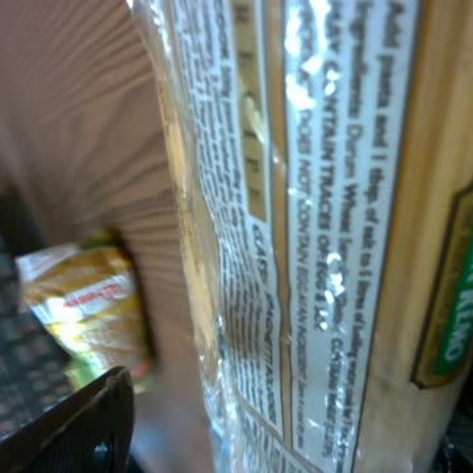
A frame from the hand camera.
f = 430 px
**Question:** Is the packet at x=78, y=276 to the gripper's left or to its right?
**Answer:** Looks like left.

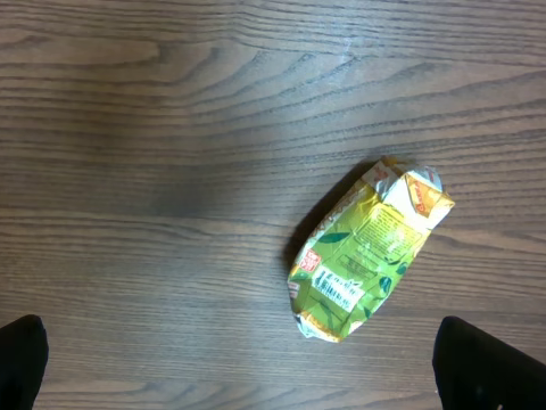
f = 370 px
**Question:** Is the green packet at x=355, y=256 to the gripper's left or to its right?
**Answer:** Looks like right.

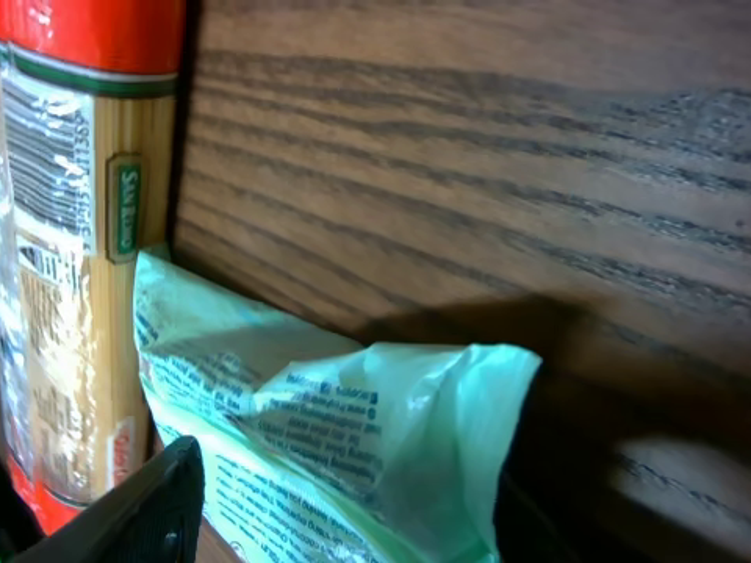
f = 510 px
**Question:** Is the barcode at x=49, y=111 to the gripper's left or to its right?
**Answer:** Looks like left.

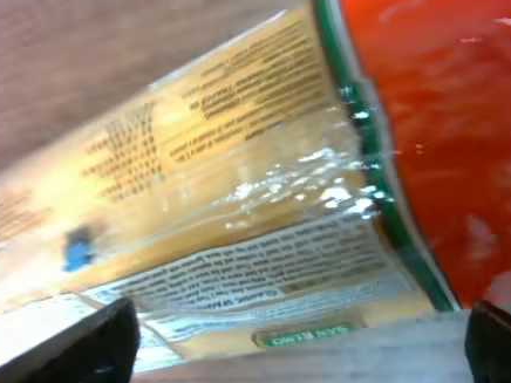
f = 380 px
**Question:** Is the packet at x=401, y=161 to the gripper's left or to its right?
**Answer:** Looks like right.

